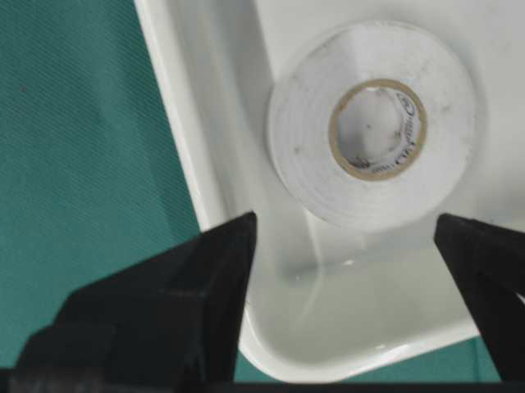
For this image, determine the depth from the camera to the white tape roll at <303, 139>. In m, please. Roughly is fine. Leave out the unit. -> 0.19
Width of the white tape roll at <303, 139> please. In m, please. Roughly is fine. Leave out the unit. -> 0.08
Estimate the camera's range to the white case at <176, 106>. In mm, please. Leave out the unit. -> 159
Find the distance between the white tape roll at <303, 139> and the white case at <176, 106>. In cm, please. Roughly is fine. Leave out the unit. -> 5
